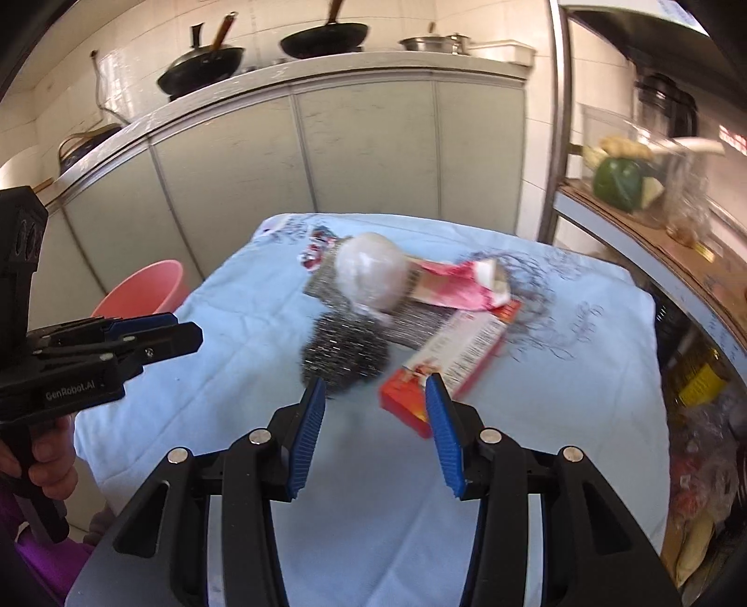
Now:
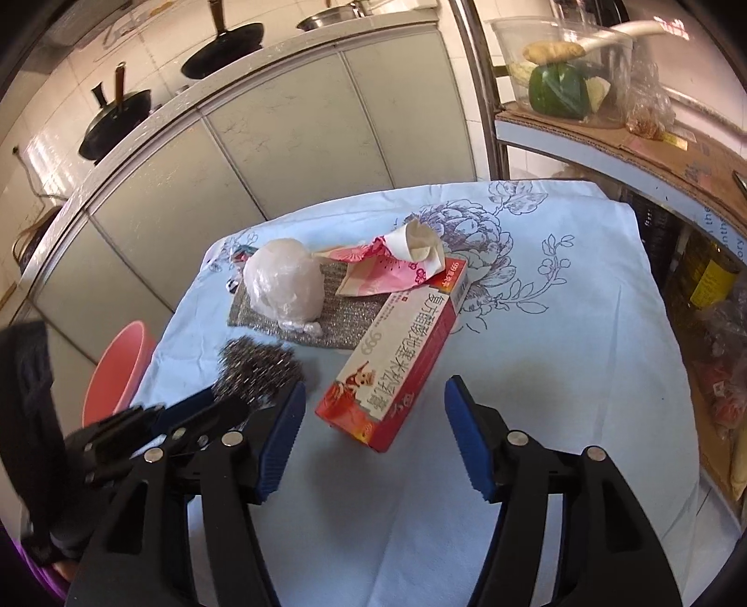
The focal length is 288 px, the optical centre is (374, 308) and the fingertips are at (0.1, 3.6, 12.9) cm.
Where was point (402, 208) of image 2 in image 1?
[470, 243]
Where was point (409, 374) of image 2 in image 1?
[468, 375]
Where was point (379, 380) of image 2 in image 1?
[443, 374]
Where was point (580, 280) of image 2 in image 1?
[600, 343]
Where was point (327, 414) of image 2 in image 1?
[394, 393]
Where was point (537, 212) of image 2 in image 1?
[580, 281]
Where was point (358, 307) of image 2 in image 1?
[422, 313]
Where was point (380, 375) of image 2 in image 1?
[443, 370]
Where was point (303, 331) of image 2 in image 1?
[374, 318]
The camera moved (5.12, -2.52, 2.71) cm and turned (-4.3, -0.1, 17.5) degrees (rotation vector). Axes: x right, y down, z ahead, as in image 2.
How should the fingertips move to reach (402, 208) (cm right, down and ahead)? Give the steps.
Same point in image 1: (470, 243)
Lens distortion: too large to triangulate
Depth ≈ 27.3 cm
Right of the camera ≈ 2.8 cm
Down from the camera ≈ -9.9 cm
From the fingertips = (right, down, depth) - fingertips = (2.8, -9.9, 27.3) - (0.1, 3.6, 12.9) = (2.7, -13.5, 14.4) cm
If I closed now, would that point be between the fingertips? no
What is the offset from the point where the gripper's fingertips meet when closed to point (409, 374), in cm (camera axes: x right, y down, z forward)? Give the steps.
Same point in image 1: (468, 375)
Lens distortion: too large to triangulate
Depth ≈ 15.4 cm
Right of the camera = (x - centre x) * depth / focal length = (409 - 374) * 15.4 / 288 = 1.9 cm
Down from the camera = (y - centre y) * depth / focal length = (374 - 308) * 15.4 / 288 = 3.5 cm
From the fingertips = (right, down, depth) - fingertips = (1.9, 3.5, 15.4) - (0.1, 3.6, 12.9) = (1.8, -0.1, 2.5) cm
If I closed now, would that point be between the fingertips? no
